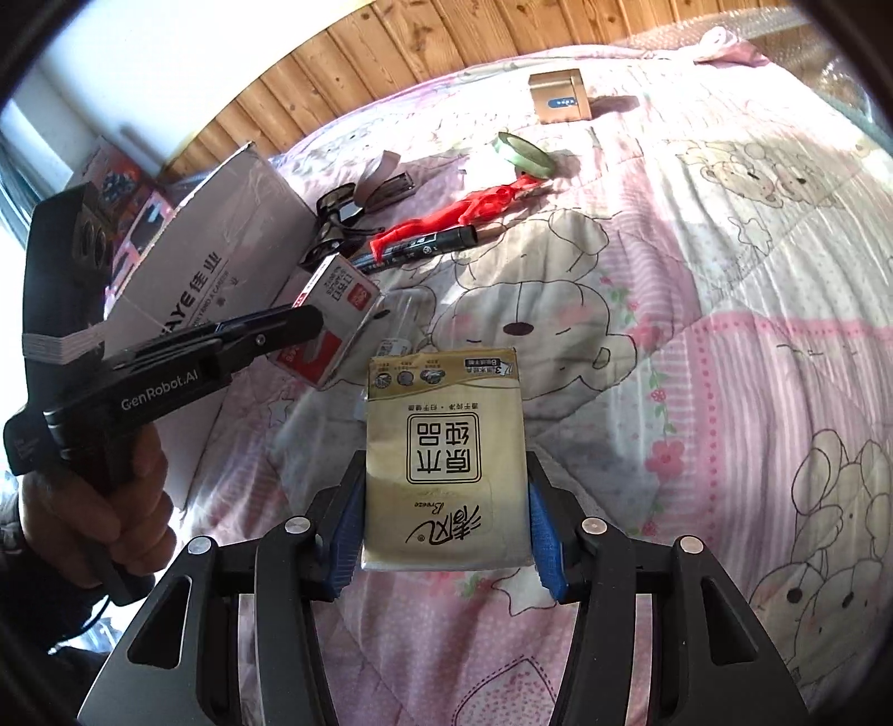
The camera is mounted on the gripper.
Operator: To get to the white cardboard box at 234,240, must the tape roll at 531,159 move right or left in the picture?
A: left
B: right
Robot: A
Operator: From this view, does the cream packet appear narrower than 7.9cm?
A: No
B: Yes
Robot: B
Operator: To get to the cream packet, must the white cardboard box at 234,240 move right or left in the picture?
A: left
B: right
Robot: B
